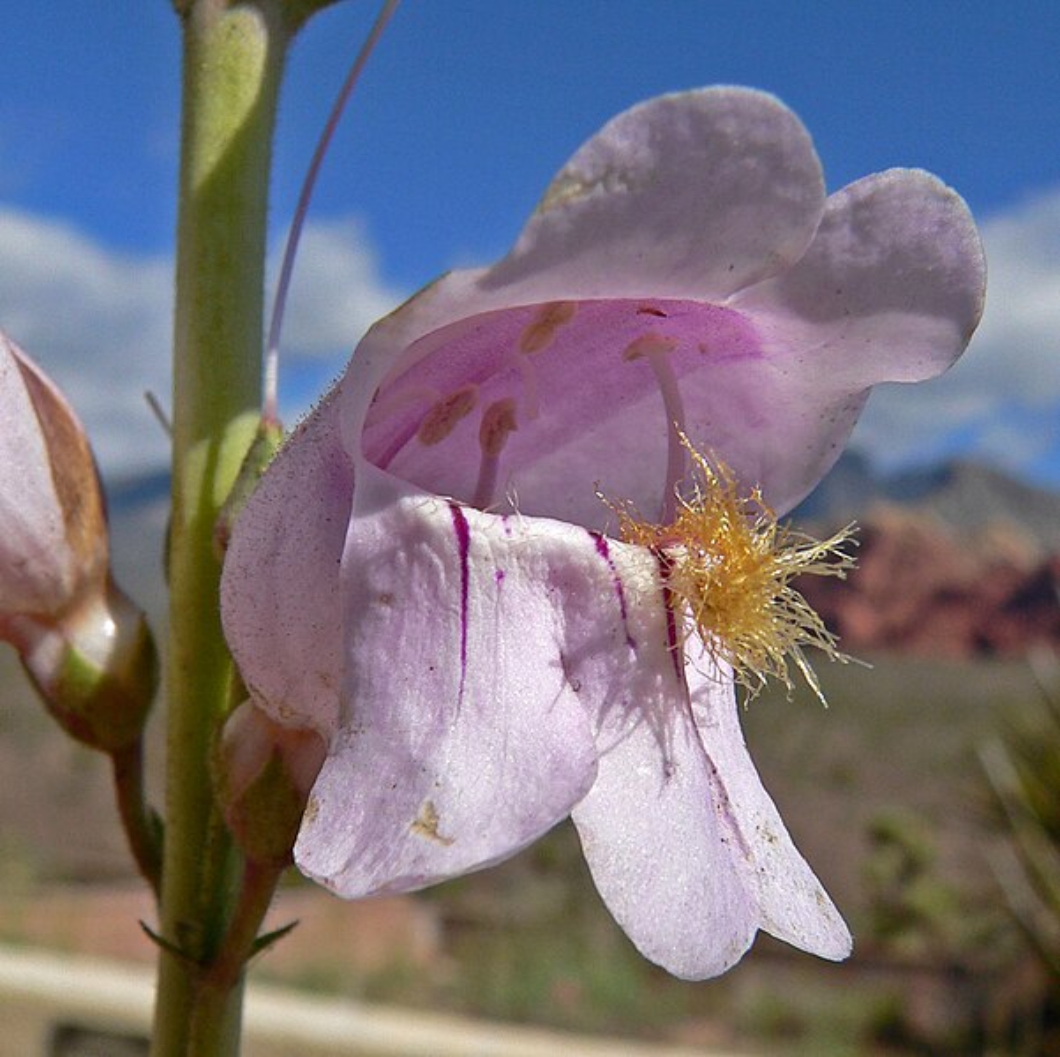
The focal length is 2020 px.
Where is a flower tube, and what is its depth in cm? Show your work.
Position in the image: (561, 583)
Edges: (406, 886), (794, 117)
Apparent span = sqrt((794 - 406)^2 + (886 - 117)^2) = 861 px
Real span: about 3.0 cm
Depth = focal length * real span / apparent span = 2020 * 3.0 / 861 = 7.0 cm
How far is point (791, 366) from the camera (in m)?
0.08
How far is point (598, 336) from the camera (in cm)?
8.0
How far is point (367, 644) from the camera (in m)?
0.07
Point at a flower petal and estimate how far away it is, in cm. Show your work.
Position in the image: (660, 802)
Edges: (614, 547), (692, 978)
Apparent span = sqrt((692 - 614)^2 + (978 - 547)^2) = 438 px
Real span: about 1.5 cm
Depth = focal length * real span / apparent span = 2020 * 1.5 / 438 = 6.9 cm
